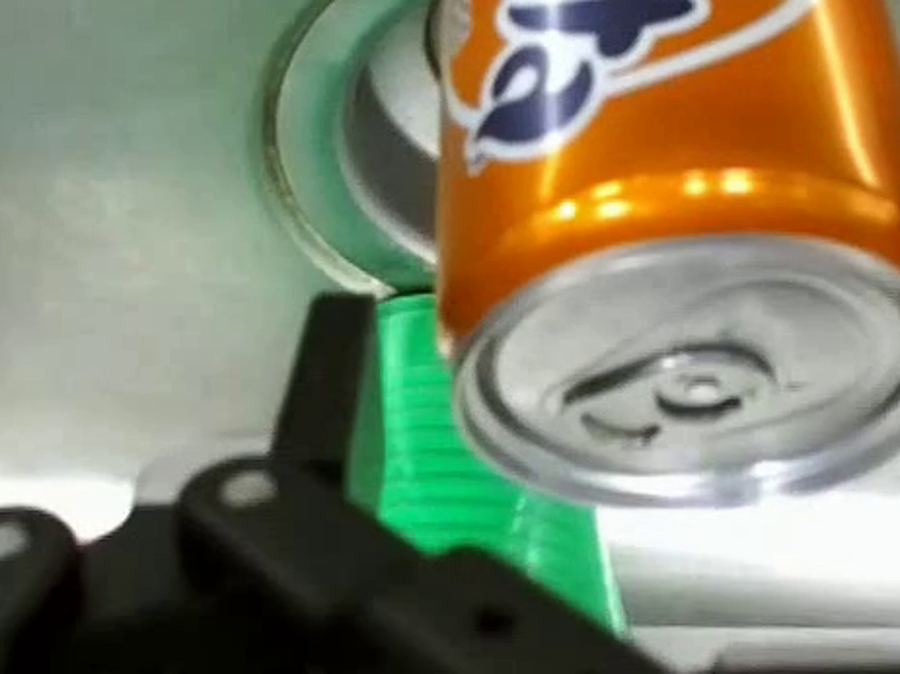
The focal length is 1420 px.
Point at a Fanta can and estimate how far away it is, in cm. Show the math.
Location: (676, 0)
Edge pixels: (438, 110), (895, 44)
Apparent span = sqrt((895 - 438)^2 + (110 - 44)^2) = 462 px
Real span ≈ 5.2 cm
Depth = focal length * real span / apparent span = 1420 * 5.2 / 462 = 16.0 cm
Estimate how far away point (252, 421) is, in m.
0.33
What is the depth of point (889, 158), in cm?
14.5
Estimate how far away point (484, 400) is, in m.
0.15
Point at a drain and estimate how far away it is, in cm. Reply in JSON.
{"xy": [355, 119], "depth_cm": 28.1}
